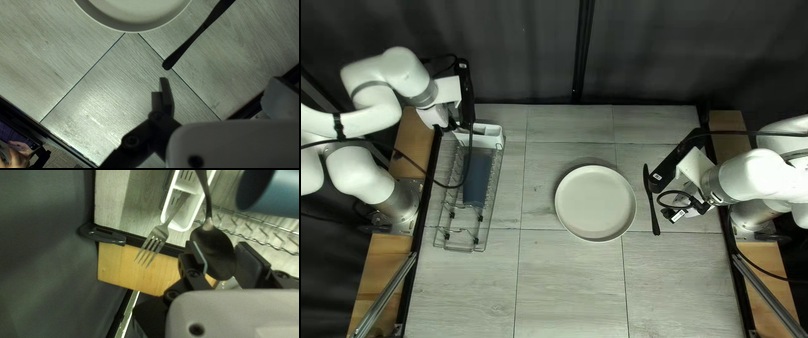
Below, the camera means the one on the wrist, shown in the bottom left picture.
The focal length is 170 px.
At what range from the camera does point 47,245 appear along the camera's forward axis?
0.867ft

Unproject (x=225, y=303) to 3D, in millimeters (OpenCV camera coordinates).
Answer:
(34, 22, 75)

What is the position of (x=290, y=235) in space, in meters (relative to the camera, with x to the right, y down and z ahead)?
(0.262, -0.034, 0.307)

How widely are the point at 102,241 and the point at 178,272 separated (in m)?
0.186

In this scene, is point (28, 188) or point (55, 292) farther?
point (55, 292)

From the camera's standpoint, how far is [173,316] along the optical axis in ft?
0.238

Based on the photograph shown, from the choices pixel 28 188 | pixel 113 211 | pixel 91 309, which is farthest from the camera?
pixel 91 309

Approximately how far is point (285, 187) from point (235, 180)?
0.313 ft

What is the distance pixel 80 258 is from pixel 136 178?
19.9cm

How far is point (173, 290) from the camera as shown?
106mm

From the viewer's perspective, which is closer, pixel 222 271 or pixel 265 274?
pixel 265 274

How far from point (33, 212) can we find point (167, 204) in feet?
0.599

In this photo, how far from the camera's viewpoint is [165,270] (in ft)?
1.312

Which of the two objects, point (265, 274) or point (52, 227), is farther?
point (52, 227)

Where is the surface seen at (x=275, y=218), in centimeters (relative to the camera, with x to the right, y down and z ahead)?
(22.6, -6.3, 29.7)

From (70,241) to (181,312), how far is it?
300 mm

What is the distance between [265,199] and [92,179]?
0.298 meters

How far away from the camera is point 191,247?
5.39 inches

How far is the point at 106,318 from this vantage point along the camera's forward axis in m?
0.507

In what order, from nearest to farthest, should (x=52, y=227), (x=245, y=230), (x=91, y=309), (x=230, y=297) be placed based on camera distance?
1. (x=230, y=297)
2. (x=52, y=227)
3. (x=245, y=230)
4. (x=91, y=309)

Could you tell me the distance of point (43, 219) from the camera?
9.75 inches

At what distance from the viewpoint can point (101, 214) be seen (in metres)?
0.364

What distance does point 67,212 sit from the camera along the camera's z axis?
298 mm
